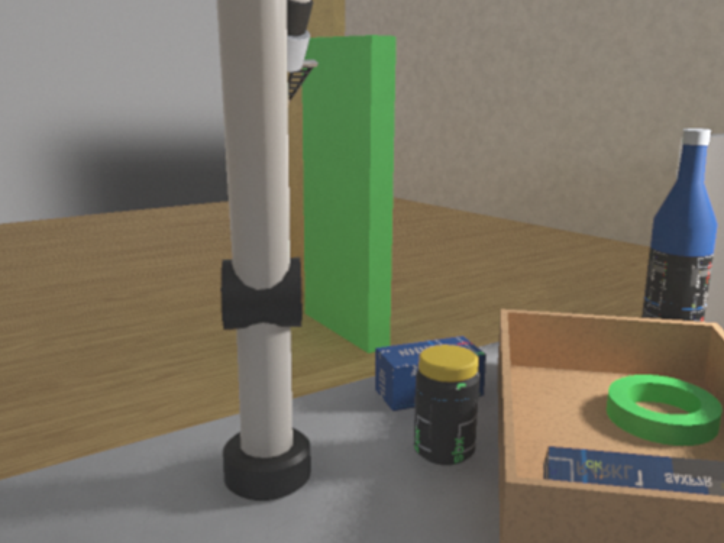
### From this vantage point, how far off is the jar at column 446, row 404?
64.2 cm

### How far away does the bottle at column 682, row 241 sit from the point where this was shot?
83.1 cm

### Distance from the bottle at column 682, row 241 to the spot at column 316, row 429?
49.5 cm

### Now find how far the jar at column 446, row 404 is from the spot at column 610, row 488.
17.7 cm

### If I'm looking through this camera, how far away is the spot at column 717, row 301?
197.5 cm

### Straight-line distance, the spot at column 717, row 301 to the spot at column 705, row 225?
131.4 cm

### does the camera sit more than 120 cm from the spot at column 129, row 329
Yep

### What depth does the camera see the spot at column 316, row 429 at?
73.3 cm

